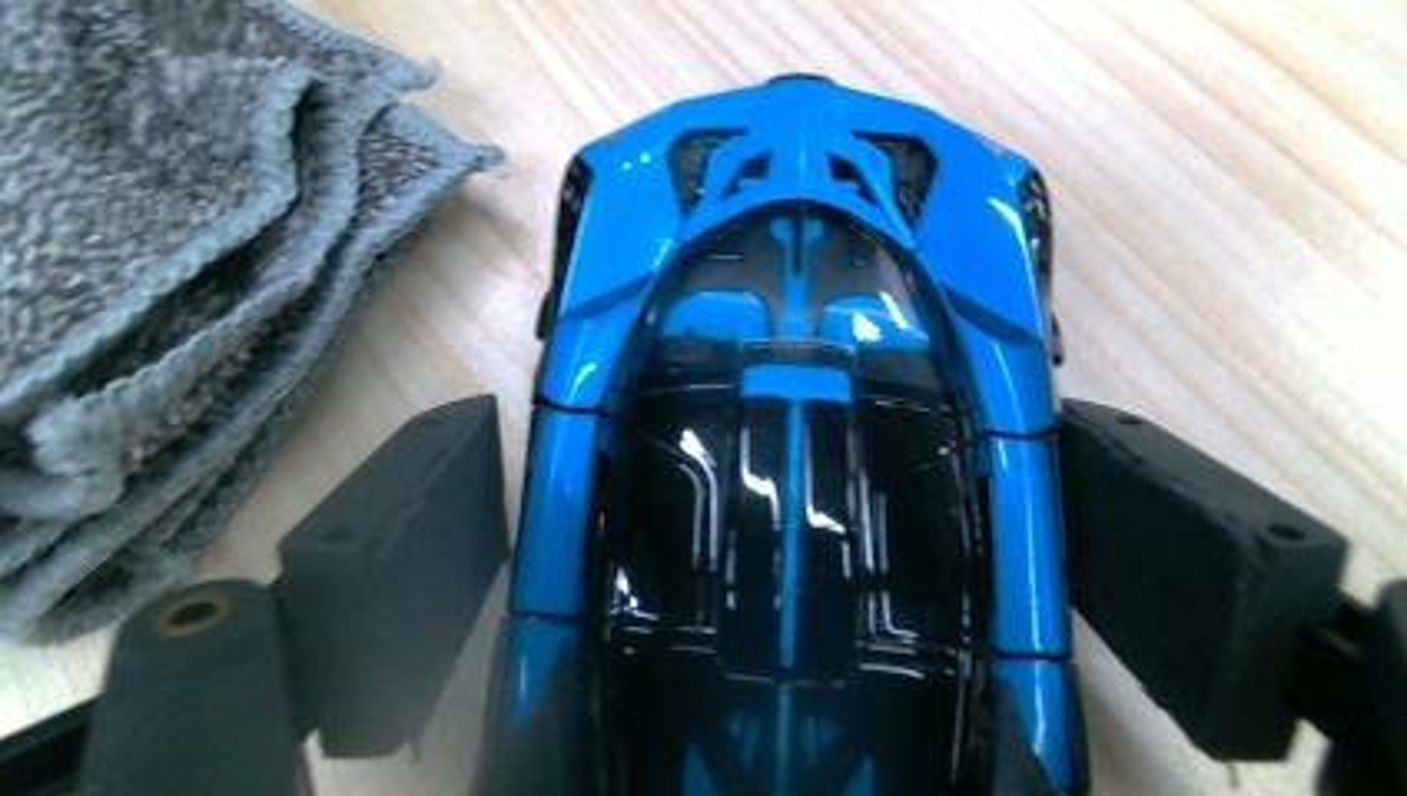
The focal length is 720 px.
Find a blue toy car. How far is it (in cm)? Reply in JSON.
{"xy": [788, 621], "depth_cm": 6.6}
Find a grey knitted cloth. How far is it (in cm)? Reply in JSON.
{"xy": [227, 177], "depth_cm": 11.1}
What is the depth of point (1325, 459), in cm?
10.5
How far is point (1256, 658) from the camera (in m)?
0.060
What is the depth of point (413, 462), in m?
0.073
